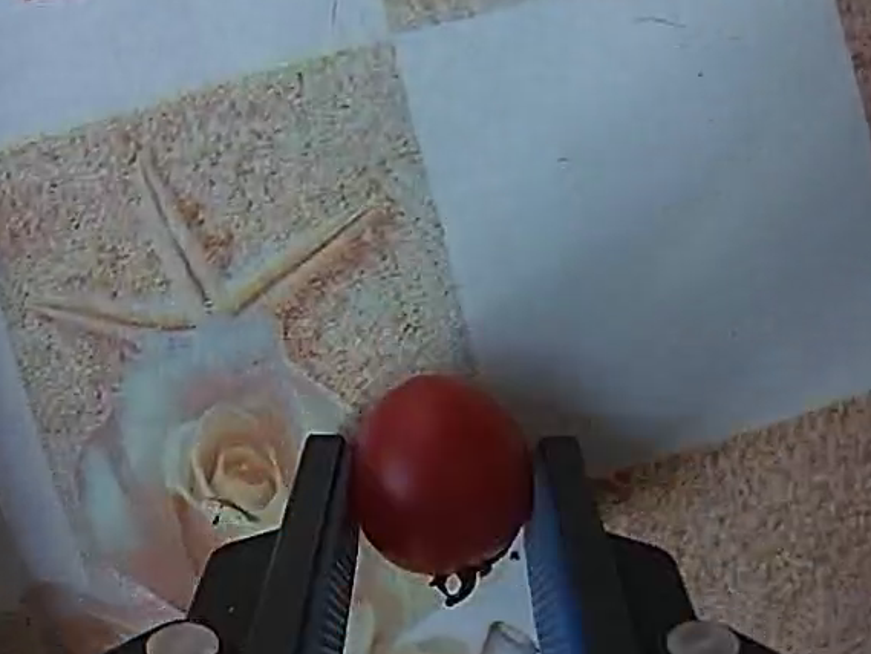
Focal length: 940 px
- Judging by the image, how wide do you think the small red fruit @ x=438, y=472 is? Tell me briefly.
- The small red fruit @ x=438, y=472 measures 0.024 metres across.
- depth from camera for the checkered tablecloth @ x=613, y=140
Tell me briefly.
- Along the camera's viewing axis, the checkered tablecloth @ x=613, y=140 is 0.121 metres out.
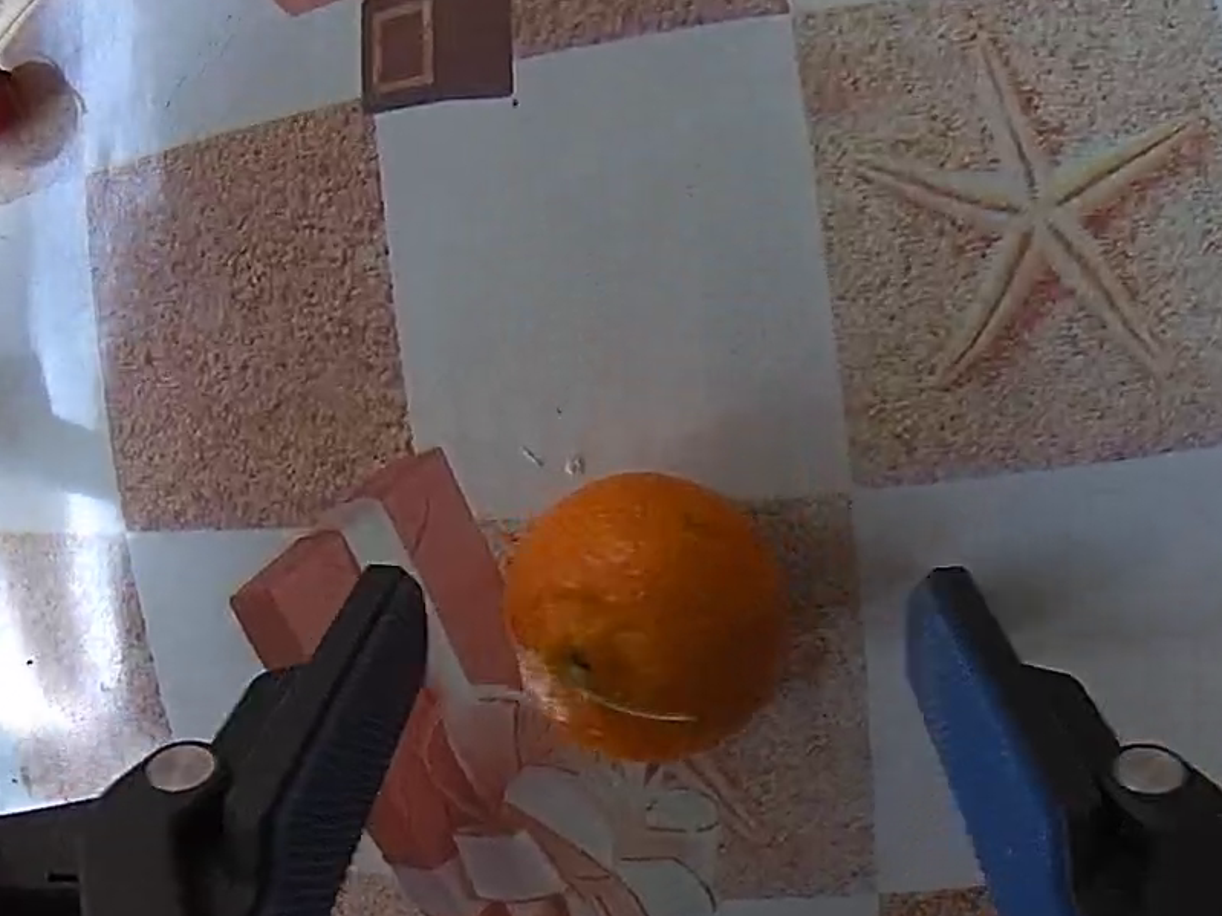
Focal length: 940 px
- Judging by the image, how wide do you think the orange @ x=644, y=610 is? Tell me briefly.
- The orange @ x=644, y=610 measures 0.038 metres across.
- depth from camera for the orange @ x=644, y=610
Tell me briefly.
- Along the camera's viewing axis, the orange @ x=644, y=610 is 0.119 metres out.
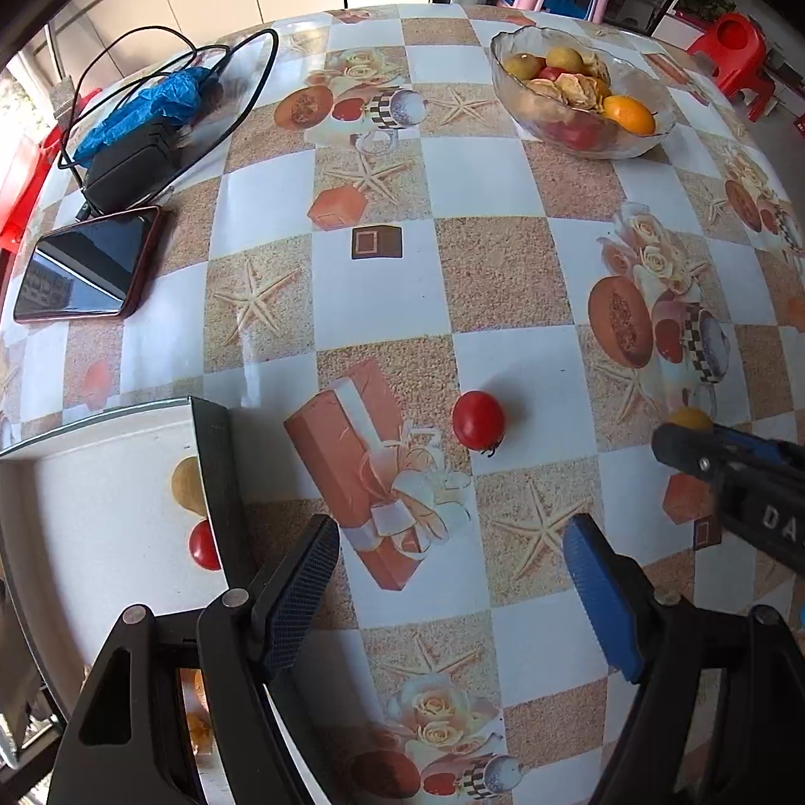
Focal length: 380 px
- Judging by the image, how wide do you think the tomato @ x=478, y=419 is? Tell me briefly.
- The tomato @ x=478, y=419 measures 0.023 metres across.
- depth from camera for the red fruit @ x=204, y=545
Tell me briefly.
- Along the camera's viewing axis, the red fruit @ x=204, y=545 is 0.130 metres out.
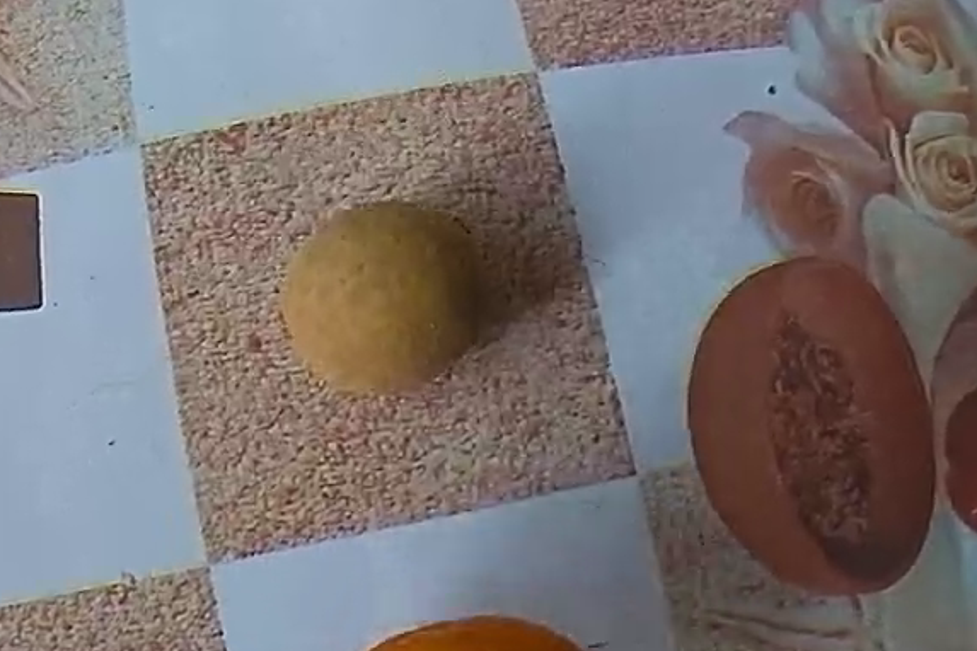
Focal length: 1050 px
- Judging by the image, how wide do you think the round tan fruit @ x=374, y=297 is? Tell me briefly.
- The round tan fruit @ x=374, y=297 measures 0.026 metres across.
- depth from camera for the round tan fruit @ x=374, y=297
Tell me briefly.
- Along the camera's viewing axis, the round tan fruit @ x=374, y=297 is 0.126 metres out.
